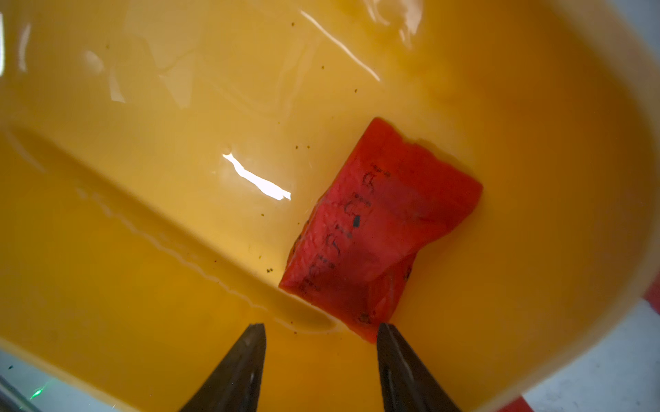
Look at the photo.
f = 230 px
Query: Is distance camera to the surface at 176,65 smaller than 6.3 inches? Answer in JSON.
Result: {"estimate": true}
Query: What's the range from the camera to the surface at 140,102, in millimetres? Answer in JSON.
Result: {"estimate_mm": 113}
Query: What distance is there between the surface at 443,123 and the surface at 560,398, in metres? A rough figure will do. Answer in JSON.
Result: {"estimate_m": 0.16}
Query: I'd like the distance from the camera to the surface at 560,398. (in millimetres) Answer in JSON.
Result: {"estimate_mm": 130}
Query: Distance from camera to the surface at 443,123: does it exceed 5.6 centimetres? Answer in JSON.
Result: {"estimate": true}
